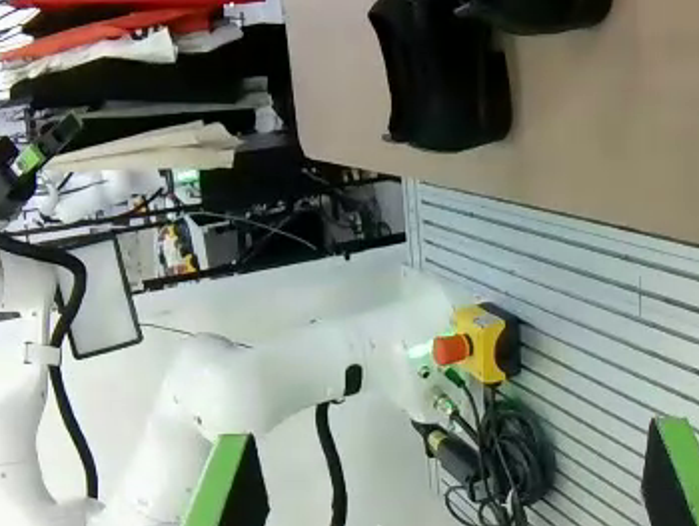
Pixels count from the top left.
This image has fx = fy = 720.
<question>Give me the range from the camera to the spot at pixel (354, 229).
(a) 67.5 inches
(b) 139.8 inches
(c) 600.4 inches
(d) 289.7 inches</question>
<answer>b</answer>
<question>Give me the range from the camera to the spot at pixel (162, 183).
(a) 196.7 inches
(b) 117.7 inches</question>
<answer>b</answer>
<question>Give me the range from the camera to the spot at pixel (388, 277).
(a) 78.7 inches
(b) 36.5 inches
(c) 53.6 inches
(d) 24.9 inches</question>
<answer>c</answer>
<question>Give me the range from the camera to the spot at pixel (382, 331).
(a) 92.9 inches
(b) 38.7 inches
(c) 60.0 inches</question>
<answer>b</answer>
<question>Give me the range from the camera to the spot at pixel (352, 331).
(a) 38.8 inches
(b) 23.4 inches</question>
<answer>a</answer>
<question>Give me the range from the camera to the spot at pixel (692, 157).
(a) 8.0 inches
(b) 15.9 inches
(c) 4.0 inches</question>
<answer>b</answer>
